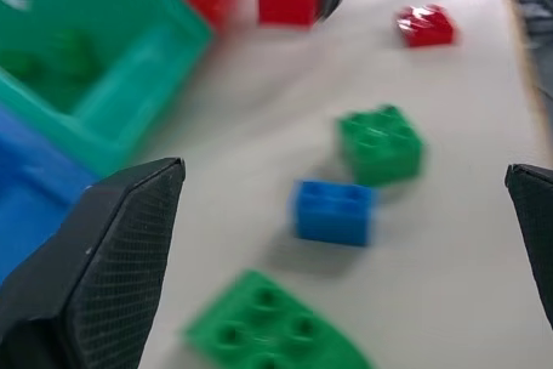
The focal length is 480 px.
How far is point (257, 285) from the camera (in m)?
0.164
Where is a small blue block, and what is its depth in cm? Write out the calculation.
Location: (332, 213)
Endpoints: (294, 207), (370, 217)
Apparent size = sqrt((370 - 294)^2 + (217 - 207)^2) = 77 px
Physical size ≈ 3.0 cm
Depth = focal length * physical size / apparent size = 480 * 3.0 / 77 = 18.7 cm
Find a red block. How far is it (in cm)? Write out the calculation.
Location: (425, 27)
Endpoints: (400, 28), (452, 23)
Apparent size = sqrt((452 - 400)^2 + (28 - 23)^2) = 52 px
Physical size ≈ 3.4 cm
Depth = focal length * physical size / apparent size = 480 * 3.4 / 52 = 31.4 cm
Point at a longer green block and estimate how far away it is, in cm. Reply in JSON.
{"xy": [90, 61], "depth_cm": 28.6}
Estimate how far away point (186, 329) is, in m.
0.174
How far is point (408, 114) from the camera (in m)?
0.260
